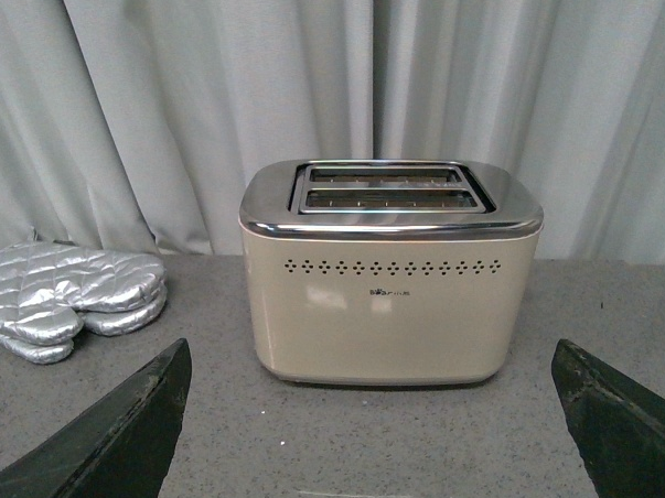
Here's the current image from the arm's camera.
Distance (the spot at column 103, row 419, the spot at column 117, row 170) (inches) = 22.0
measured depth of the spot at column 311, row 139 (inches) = 21.9
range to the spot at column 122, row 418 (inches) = 2.8
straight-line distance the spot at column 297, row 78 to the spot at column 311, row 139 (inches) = 3.0
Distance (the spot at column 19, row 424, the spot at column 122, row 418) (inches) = 16.7
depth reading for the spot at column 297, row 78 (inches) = 20.1
